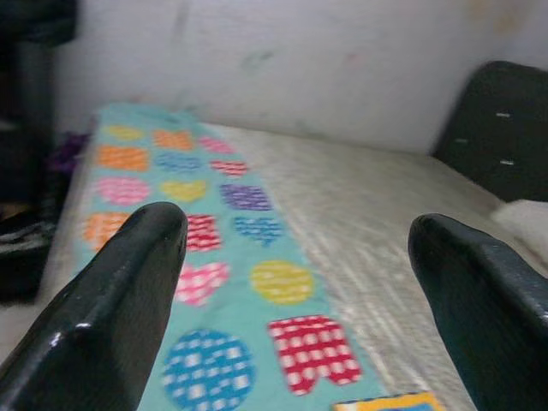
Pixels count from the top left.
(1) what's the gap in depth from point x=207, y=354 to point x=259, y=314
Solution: 88 millimetres
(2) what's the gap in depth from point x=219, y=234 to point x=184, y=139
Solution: 371 millimetres
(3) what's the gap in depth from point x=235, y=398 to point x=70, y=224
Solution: 205 millimetres
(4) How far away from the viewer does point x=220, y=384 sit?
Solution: 460 millimetres
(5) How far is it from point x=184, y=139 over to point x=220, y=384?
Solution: 823 millimetres
